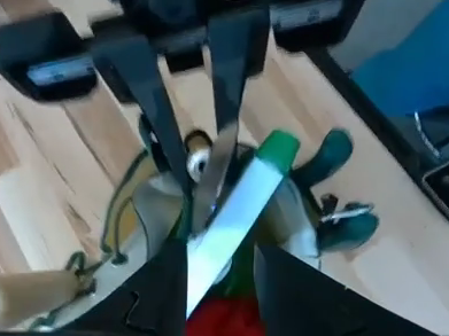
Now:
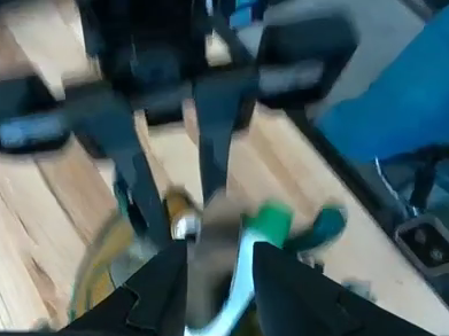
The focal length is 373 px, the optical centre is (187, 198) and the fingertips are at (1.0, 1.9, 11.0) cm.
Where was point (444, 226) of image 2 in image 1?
out of view
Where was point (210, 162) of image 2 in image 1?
[224, 97]
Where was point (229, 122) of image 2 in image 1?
[240, 56]
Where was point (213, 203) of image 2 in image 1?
[224, 135]
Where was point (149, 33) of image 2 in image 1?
out of view
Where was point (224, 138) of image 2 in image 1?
[237, 74]
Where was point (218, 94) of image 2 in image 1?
[229, 28]
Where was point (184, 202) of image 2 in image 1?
[203, 140]
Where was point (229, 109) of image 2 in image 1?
[240, 42]
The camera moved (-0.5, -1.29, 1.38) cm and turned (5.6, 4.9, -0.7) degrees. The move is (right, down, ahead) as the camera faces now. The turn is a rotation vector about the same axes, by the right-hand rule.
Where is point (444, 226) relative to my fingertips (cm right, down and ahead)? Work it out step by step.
Match in image 1: out of view, so can't triangulate
Depth by eye ~ 27.6 cm
Right of the camera ~ 19.3 cm
Down from the camera ~ 2.1 cm
From the fingertips = (right, down, depth) - fingertips = (19.3, 2.1, 27.6) - (1.0, 1.9, 11.0) = (18.3, 0.2, 16.6) cm
Would the fingertips close on that exact spot? no
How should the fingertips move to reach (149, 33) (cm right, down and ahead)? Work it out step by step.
Match in image 1: out of view, so can't triangulate
Depth by eye ~ 17.3 cm
Right of the camera = (x - centre x) * depth / focal length = (149 - 187) * 17.3 / 373 = -1.8 cm
Down from the camera = (y - centre y) * depth / focal length = (33 - 198) * 17.3 / 373 = -7.7 cm
From the fingertips = (right, down, depth) - fingertips = (-1.8, -7.7, 17.3) - (1.0, 1.9, 11.0) = (-2.8, -9.6, 6.3) cm
Would the fingertips close on that exact spot? no
